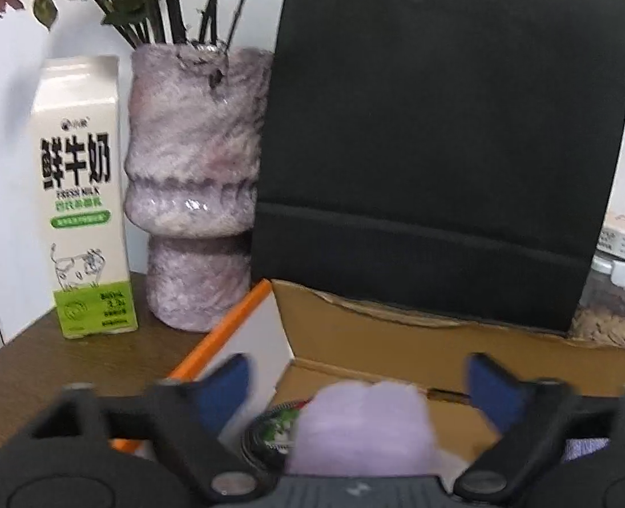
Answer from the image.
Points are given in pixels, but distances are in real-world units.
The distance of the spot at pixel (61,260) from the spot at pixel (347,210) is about 23.4 centimetres.
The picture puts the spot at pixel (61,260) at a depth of 30.6 centimetres.
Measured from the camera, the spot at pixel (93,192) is 30.1 centimetres away.
